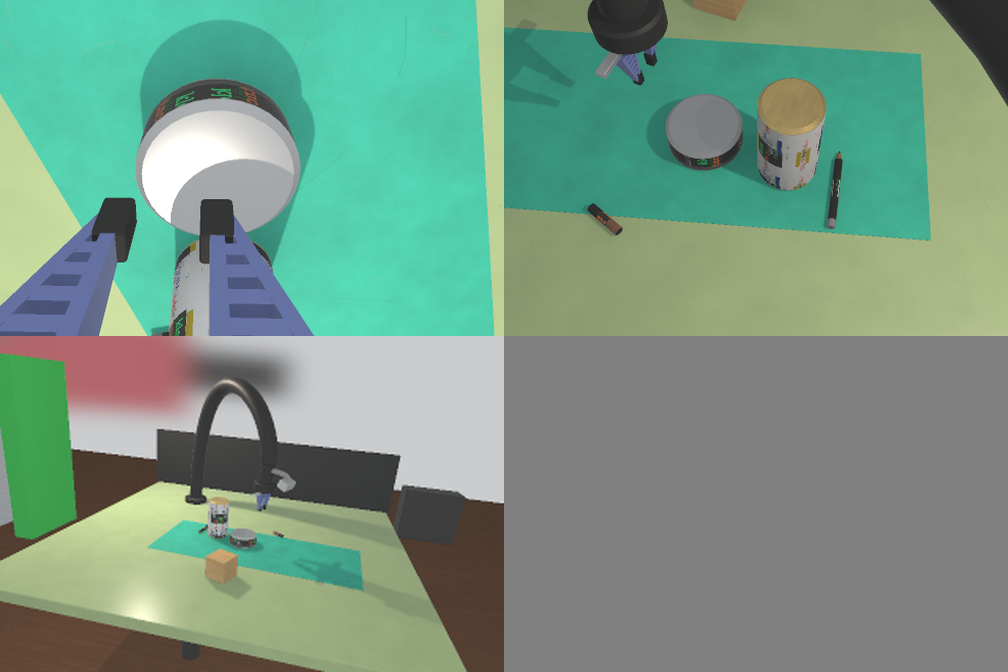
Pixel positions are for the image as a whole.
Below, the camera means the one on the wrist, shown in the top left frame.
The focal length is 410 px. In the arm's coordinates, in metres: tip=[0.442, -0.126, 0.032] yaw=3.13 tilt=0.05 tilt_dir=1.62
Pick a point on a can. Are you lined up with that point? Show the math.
Can: at (216, 154)
Spot straight below the gripper: (188, 64)
Gap right in the image ≈ 0.015 m
Gap up in the image ≈ -0.035 m
Image right, in the arm's axes = (cos(yaw), sin(yaw)) = (cos(3.13), sin(3.13)) = (-1.000, 0.012)
Image up, in the arm's axes = (-sin(yaw), cos(yaw)) = (-0.012, -1.000)
Move = gap right × image right + gap up × image up = 0.015 × (-1.000, 0.012) + (-0.035) × (-0.012, -1.000) = (-0.015, 0.035) m
New position = tip + move = (0.442, -0.126) + (-0.015, 0.035) = (0.427, -0.091) m
Distance to move = √((-0.015)² + 0.035²) = 0.038 m
Lined up (within 0.02 m)? 0.038 ≥ 0.02, so no
